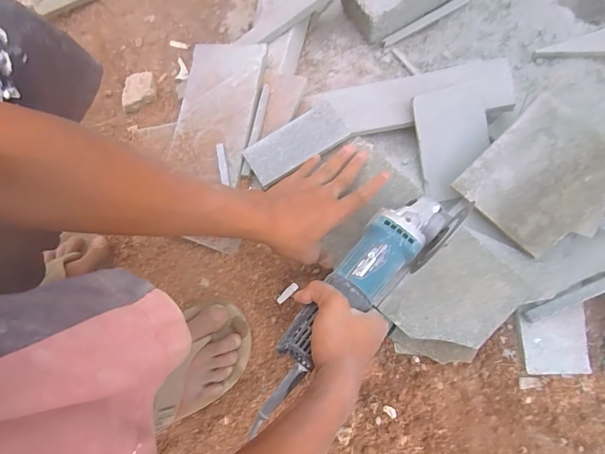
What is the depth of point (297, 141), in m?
0.54
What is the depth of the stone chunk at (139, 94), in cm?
66.7
